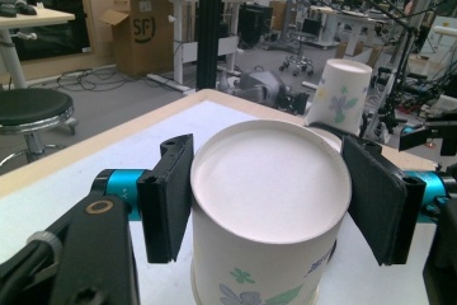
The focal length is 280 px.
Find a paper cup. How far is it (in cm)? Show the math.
Location: (271, 181)
Endpoints: (193, 212), (344, 212)
Size in the image = 344 - 193 = 151 px
Actual size: about 4.8 cm
Depth = focal length * actual size / size in the image = 280 * 4.8 / 151 = 8.9 cm
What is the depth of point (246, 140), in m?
0.108
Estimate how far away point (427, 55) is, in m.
3.510
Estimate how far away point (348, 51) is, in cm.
247.9
